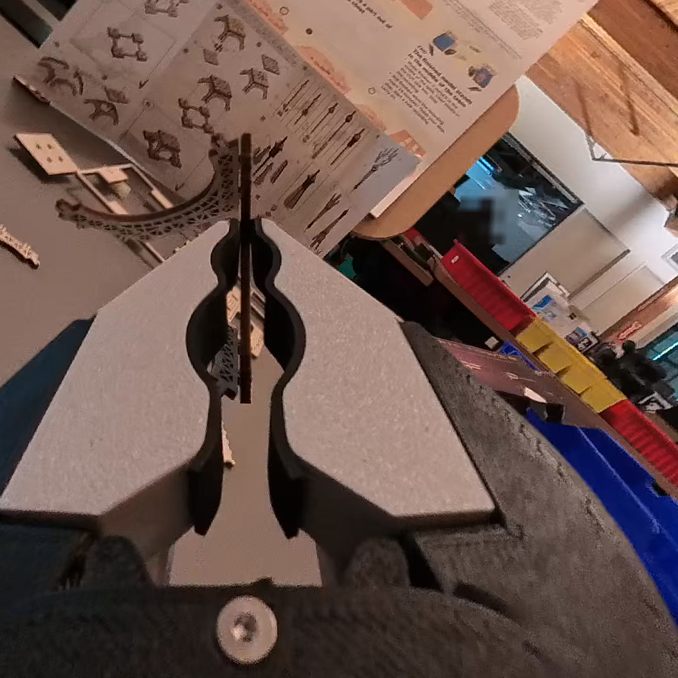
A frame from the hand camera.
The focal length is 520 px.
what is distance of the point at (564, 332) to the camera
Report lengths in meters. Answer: roughly 2.283 meters
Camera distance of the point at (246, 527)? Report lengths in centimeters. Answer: roughly 22.1 centimeters
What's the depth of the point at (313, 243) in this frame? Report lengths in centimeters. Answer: roughly 42.5 centimeters
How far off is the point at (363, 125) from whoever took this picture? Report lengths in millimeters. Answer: roughly 434 millimeters
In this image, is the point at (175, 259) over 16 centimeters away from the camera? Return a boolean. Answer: false
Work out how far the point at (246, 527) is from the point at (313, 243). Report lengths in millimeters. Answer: roughly 258 millimeters
